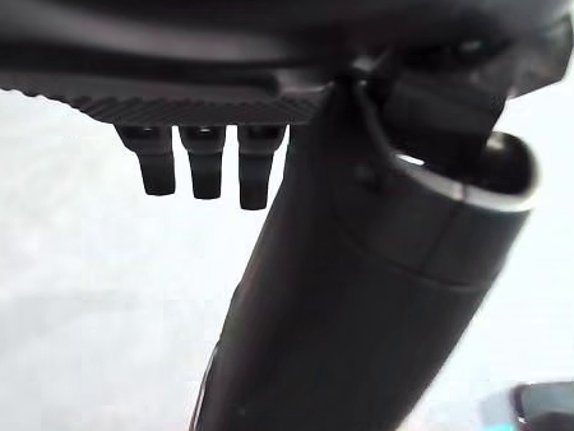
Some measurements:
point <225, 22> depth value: 4.8 centimetres
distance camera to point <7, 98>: 34.2 centimetres
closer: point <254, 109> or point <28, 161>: Point <254, 109>
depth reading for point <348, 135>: 5.5 centimetres
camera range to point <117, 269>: 30.7 centimetres
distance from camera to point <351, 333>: 6.3 centimetres
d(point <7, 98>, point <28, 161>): 7.1 centimetres
